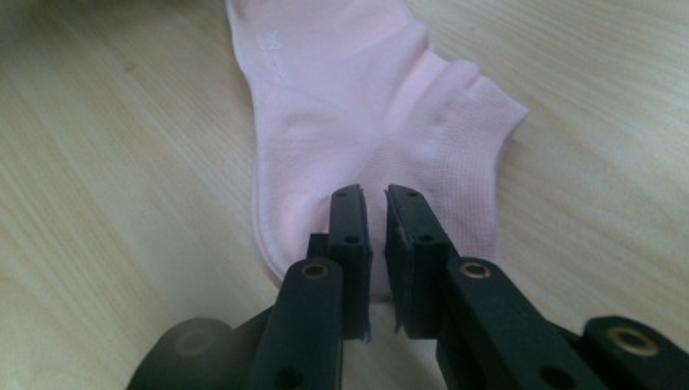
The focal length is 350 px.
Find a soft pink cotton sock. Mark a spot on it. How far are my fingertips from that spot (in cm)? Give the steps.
Where the fingertips would meet: pixel (371, 215), depth ~ 11.2 cm
Soft pink cotton sock: pixel (379, 117), depth ~ 13.2 cm
Ahead = object depth - fingertip depth = 13.2 - 11.2 = 2.0 cm
Right of the fingertips ~ 0.4 cm
Down from the fingertips ~ -3.5 cm
Total distance = sqrt(ahead**2 + right**2 + down**2) = sqrt(2.0**2 + 0.4**2 + (-3.5)**2) = 4.1 cm
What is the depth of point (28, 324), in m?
0.11
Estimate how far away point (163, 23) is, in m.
0.18
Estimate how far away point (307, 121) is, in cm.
13.0
